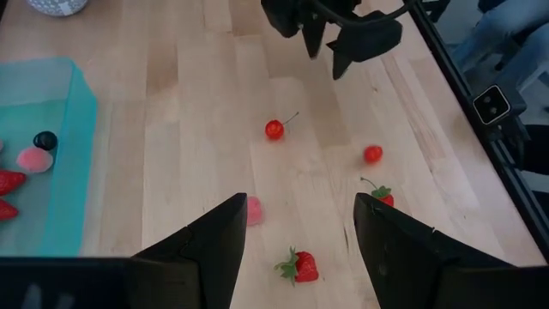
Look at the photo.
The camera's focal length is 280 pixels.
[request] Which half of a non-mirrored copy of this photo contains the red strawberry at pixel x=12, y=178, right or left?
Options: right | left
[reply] left
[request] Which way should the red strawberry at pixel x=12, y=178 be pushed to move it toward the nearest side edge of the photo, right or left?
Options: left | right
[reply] left
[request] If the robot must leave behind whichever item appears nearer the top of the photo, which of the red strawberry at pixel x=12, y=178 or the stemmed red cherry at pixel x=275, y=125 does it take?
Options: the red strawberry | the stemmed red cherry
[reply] the red strawberry
